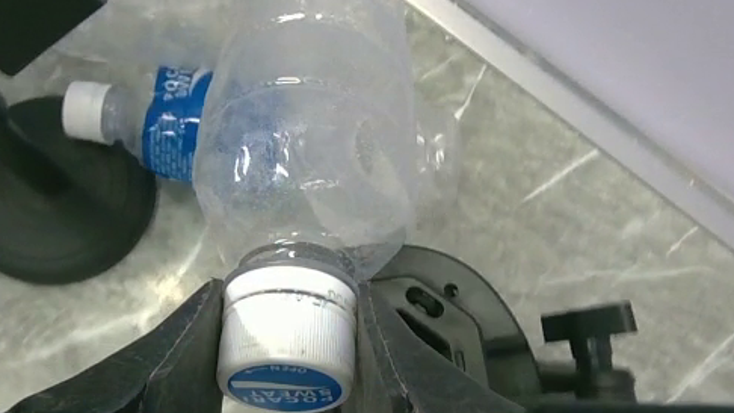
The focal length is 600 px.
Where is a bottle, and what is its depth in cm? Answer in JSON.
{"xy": [305, 165], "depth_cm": 14.4}
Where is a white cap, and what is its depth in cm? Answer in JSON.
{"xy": [286, 362], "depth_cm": 11.6}
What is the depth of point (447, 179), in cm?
37.2
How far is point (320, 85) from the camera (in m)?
0.155
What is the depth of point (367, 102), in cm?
15.8
